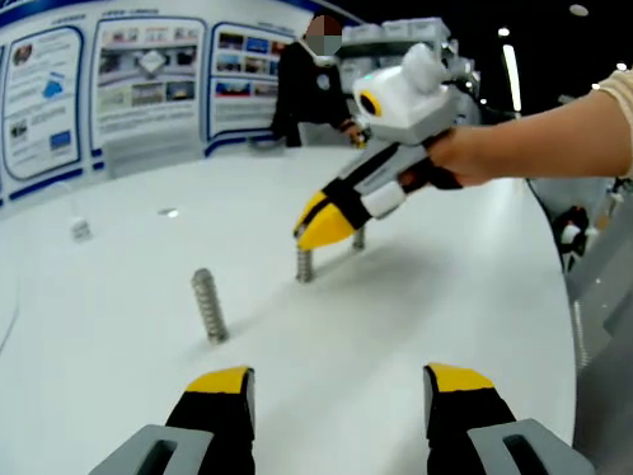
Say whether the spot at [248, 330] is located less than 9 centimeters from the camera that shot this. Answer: no
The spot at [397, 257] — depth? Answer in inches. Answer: 12.2
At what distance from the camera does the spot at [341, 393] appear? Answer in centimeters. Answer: 14.7
